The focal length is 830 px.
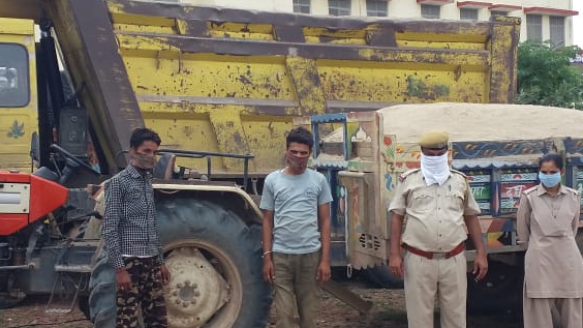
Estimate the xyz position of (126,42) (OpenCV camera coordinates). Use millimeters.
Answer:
(-1319, -966, 6624)

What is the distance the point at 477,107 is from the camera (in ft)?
20.9

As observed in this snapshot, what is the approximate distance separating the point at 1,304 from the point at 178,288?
116cm

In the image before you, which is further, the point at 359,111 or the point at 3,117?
the point at 359,111

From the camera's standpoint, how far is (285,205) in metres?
5.11

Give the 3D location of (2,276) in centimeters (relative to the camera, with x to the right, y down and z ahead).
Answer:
(-186, 73, 526)

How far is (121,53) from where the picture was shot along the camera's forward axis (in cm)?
660

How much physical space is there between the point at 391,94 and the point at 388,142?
2.47m

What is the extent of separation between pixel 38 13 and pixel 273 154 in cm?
232

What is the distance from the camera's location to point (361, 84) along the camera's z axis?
7683mm

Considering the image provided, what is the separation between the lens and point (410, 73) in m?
7.92

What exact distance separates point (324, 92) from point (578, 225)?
2721mm

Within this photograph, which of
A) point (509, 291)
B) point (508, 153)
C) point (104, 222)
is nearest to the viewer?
point (104, 222)

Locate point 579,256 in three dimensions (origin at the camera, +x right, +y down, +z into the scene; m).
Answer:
(1.84, 0.59, 5.36)

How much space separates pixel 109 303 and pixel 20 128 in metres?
1.97

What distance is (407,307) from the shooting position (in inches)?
201

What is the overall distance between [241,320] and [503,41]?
4.43 meters

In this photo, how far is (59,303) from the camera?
538cm

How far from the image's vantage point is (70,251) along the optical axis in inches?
210

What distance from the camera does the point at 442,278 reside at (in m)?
5.06

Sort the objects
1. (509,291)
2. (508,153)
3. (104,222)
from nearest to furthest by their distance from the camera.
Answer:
1. (104,222)
2. (508,153)
3. (509,291)

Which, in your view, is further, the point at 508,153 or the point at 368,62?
the point at 368,62
